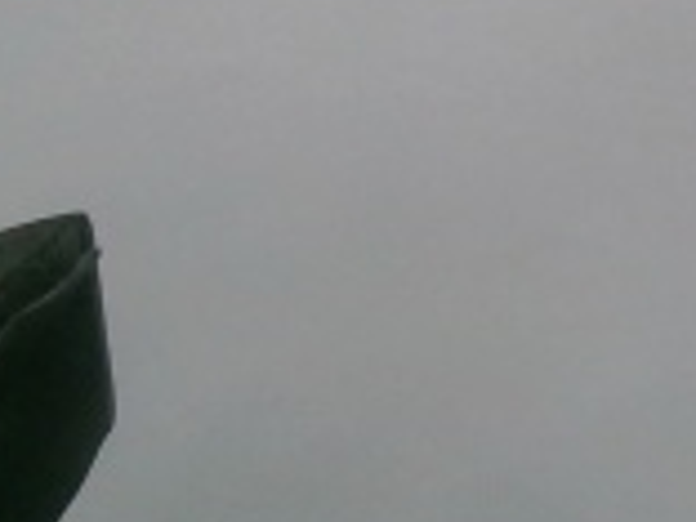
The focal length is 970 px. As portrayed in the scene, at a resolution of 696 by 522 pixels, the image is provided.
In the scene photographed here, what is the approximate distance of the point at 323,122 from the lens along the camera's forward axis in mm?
320

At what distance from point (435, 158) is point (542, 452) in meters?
0.117

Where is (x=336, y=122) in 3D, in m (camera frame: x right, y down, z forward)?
(-0.003, -0.046, 0.320)

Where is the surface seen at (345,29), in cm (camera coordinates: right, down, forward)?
(0.0, -9.1, 37.5)

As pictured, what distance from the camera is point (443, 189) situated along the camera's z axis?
289mm

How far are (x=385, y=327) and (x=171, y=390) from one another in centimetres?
5.3

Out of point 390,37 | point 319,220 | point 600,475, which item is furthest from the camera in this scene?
point 390,37

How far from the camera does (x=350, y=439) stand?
8.59 inches

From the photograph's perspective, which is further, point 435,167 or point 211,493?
point 435,167

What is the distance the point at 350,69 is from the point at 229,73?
4.3 cm

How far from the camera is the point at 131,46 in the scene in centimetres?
36.4

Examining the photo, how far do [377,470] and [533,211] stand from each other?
0.102 m

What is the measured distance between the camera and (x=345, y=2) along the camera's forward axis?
391 millimetres

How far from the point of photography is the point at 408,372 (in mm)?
232

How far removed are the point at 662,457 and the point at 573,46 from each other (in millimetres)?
195

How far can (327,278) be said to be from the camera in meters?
0.260

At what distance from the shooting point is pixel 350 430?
0.720ft

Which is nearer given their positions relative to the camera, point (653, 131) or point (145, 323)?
point (145, 323)

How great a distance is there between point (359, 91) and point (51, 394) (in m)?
0.263

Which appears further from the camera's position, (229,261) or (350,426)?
(229,261)

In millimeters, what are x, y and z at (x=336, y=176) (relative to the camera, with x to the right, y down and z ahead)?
(-3, -26, 296)

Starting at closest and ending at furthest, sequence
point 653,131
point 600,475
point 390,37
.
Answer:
point 600,475 → point 653,131 → point 390,37

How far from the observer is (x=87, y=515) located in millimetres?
206
